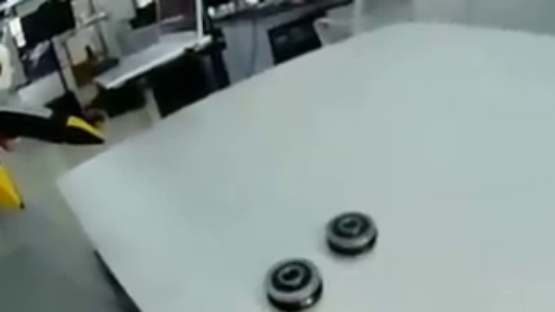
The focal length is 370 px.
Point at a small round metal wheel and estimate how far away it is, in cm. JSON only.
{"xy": [295, 284], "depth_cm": 26.1}
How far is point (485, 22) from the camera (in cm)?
114.8
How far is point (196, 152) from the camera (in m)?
0.539
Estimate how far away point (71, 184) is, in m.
0.546
